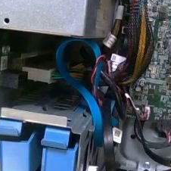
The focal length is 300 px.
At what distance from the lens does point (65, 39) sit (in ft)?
0.792

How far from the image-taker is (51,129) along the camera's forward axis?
7.59 inches

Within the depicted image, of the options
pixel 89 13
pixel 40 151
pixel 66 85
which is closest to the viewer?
pixel 89 13

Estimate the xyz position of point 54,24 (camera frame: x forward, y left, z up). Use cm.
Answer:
(17.1, 1.7, 3.4)

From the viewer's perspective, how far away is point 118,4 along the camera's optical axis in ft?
0.992

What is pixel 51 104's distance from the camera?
0.725 feet

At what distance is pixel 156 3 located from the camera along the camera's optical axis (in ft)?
0.962

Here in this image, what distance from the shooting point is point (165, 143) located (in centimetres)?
30.5

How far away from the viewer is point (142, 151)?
1.093 feet

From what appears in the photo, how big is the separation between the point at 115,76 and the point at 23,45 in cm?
8.1

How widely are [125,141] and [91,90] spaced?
0.391 ft

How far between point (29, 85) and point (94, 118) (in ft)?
0.215

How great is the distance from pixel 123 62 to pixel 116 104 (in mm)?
36

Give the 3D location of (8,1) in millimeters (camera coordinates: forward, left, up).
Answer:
(173, 43, 47)

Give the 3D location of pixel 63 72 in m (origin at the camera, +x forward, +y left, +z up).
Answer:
(0.250, 0.018, 0.011)

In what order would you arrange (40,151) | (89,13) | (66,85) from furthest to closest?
(66,85), (40,151), (89,13)

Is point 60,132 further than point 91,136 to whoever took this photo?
No

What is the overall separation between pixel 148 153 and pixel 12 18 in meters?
0.214

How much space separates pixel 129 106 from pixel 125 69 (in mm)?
72

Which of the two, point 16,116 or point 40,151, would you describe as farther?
point 40,151

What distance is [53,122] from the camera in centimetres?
19.0

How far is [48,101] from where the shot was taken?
0.228m

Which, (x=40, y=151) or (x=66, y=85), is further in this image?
(x=66, y=85)
